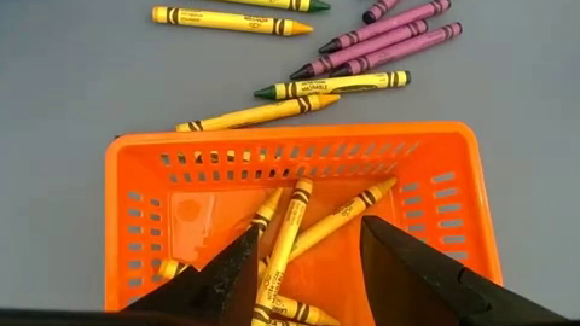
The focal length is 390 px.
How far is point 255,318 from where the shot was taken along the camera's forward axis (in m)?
0.173

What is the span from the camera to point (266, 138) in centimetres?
15.9

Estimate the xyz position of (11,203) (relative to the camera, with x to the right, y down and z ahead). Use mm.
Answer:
(-140, 20, 187)

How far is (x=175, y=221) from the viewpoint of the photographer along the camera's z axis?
197mm

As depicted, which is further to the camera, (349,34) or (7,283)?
(349,34)

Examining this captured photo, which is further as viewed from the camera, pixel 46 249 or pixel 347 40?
pixel 347 40

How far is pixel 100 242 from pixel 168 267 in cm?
4.7

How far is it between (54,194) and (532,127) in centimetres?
27.6

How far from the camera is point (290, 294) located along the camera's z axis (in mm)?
198

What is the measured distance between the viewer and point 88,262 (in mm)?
187

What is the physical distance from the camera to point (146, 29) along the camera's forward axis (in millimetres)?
219

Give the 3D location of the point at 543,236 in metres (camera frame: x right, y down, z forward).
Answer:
(0.145, 0.042, 0.232)

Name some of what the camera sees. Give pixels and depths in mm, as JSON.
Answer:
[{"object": "orange tray", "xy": [442, 175], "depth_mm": 186}]

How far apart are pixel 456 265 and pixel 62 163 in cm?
19.2

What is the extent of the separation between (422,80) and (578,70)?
10.8cm

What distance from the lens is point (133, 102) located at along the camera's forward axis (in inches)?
8.20

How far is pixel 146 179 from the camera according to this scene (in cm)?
17.2

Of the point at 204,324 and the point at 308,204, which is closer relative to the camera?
the point at 204,324
